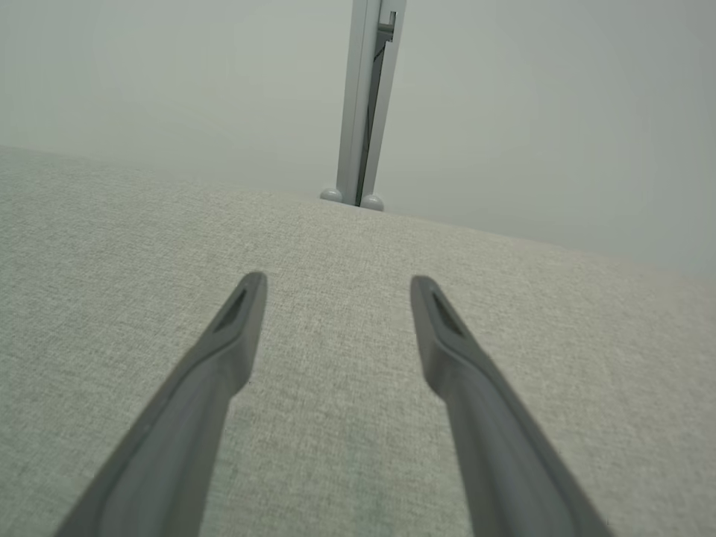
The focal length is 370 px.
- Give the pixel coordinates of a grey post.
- 366,97
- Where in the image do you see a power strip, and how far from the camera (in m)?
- I can't spot any power strip.
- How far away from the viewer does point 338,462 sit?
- Approx. 0.132 m.
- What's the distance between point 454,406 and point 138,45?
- Approx. 0.689 m.
